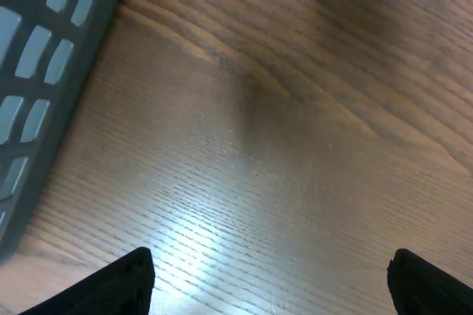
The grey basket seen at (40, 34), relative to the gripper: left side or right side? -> left
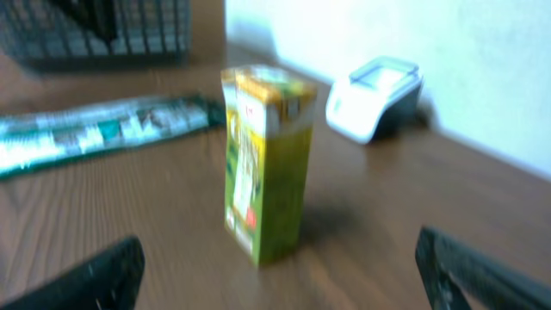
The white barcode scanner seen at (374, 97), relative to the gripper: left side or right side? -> right
